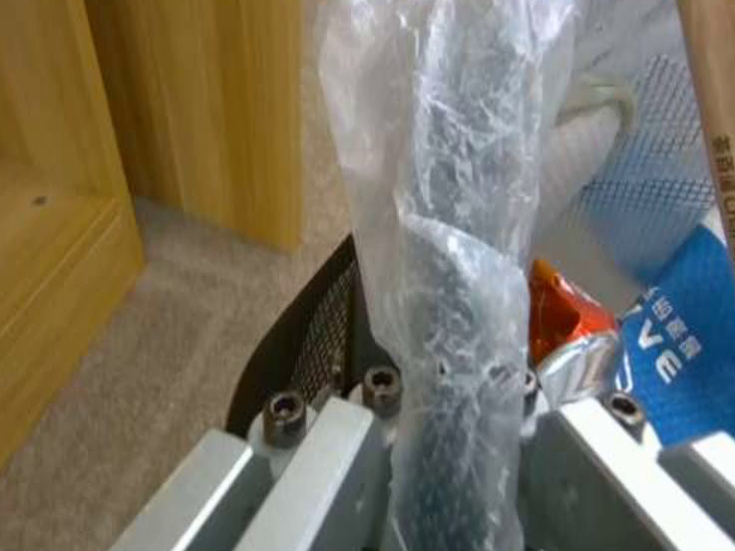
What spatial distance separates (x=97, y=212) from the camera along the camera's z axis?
1.697 ft

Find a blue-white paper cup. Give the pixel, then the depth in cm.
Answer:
[685,349], 18.5 cm

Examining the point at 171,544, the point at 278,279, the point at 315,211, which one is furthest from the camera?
the point at 315,211

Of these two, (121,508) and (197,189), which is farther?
(197,189)

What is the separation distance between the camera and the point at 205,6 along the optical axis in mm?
494

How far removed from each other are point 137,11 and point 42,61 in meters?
0.106

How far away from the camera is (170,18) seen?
1.689 feet

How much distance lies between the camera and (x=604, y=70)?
0.152m

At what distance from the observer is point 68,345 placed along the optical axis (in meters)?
0.505

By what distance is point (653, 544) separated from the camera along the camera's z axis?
67mm

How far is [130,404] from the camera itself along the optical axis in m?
0.502

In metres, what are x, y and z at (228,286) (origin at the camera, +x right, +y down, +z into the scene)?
(-0.172, 0.010, 0.603)

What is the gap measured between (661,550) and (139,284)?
614 millimetres

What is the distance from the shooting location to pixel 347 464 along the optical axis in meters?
0.081

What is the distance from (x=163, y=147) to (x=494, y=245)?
60.2 centimetres

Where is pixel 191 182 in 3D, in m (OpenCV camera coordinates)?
(-0.229, -0.091, 0.633)

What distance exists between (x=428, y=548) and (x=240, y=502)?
3.7 cm

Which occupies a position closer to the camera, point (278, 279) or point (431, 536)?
point (431, 536)
